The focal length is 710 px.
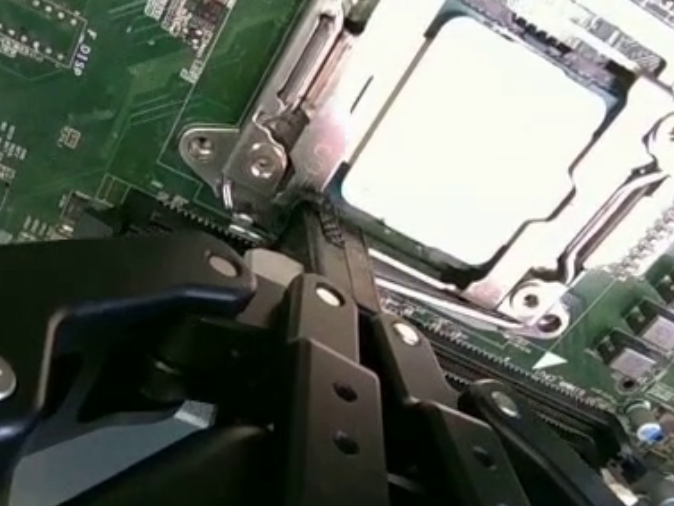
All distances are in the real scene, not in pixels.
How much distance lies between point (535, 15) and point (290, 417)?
0.09 meters

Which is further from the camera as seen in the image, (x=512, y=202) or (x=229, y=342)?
(x=512, y=202)

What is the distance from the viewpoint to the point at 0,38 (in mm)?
136

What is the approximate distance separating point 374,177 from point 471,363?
0.06 meters

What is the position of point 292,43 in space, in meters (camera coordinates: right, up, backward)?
(-0.009, 0.040, -0.137)

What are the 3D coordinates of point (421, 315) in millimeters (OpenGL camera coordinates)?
(20, -15, -176)

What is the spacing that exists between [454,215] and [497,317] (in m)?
0.03

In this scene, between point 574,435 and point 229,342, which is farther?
point 574,435

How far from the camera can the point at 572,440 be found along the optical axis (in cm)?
19.5

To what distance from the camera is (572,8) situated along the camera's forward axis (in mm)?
140

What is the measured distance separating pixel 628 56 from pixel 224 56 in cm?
7.9

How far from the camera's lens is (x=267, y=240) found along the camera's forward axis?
0.528 feet

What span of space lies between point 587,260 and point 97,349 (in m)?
0.11

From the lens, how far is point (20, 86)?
142 mm

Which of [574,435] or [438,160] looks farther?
[574,435]

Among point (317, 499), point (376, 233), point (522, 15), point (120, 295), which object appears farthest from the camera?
point (376, 233)

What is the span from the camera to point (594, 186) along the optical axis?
0.15m

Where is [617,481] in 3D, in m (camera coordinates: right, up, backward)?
(0.074, -0.061, -0.190)

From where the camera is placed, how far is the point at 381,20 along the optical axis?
0.13 meters

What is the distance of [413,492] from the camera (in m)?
0.09

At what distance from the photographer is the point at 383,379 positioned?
113mm

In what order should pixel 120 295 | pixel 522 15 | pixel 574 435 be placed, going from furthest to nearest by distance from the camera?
pixel 574 435 > pixel 522 15 > pixel 120 295

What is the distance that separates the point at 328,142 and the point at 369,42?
0.02 meters
